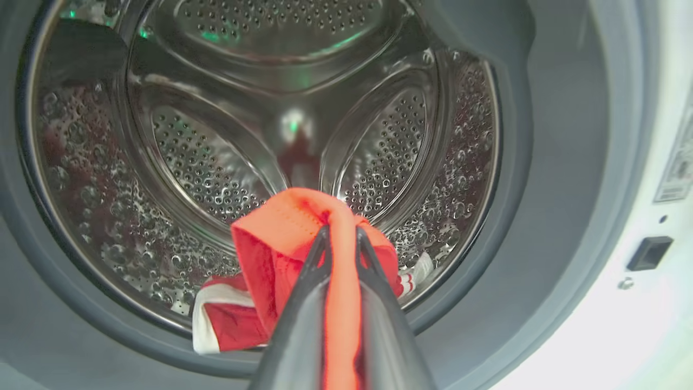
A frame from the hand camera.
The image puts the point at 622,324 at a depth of 142 millimetres.
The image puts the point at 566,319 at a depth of 133 millimetres.
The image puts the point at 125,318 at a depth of 185 millimetres.
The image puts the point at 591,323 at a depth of 139 millimetres.
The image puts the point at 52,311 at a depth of 148 millimetres.
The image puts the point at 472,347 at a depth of 143 millimetres.
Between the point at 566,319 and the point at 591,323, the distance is 22 millimetres.
